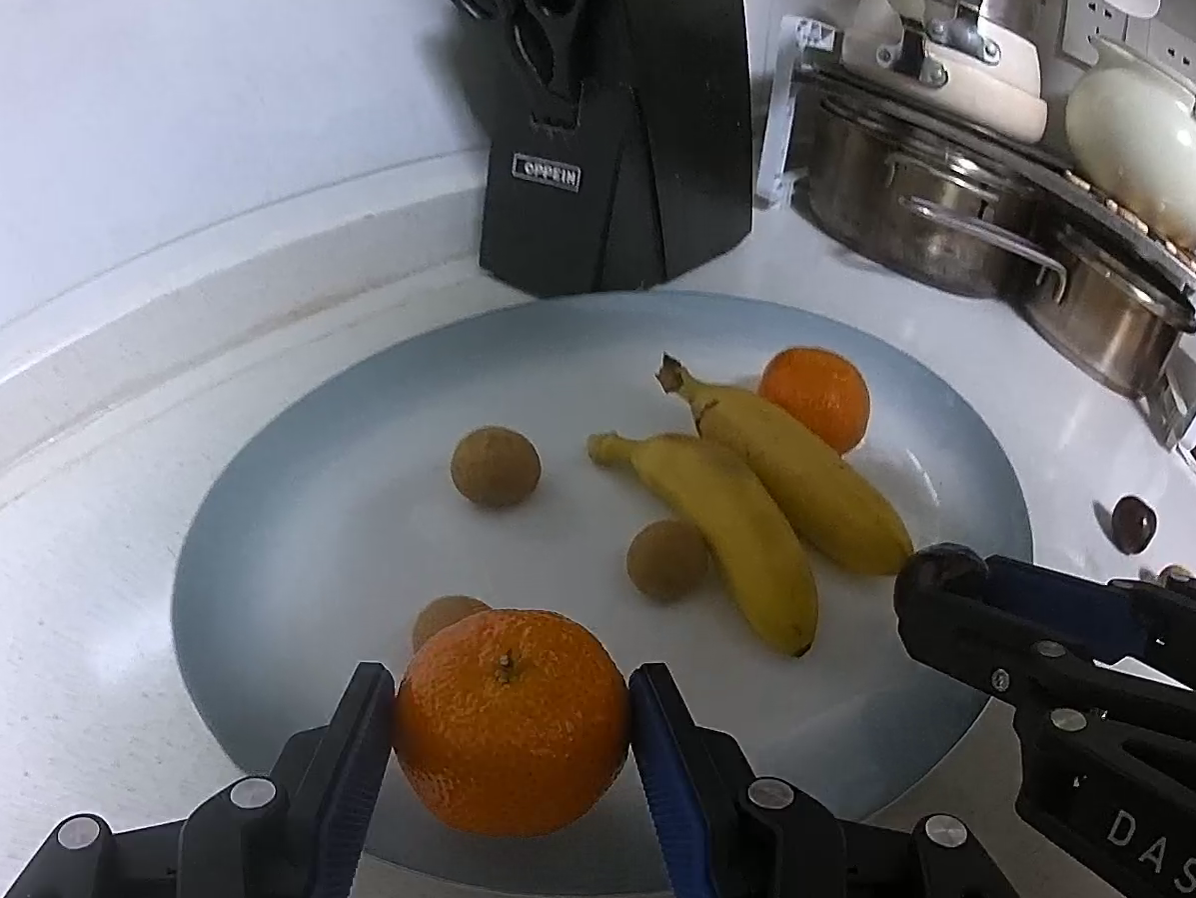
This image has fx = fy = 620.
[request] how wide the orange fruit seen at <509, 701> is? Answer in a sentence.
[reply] I'd say 4.2 cm.
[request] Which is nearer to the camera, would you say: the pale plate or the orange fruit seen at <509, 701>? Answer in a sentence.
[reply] The orange fruit sits closer.
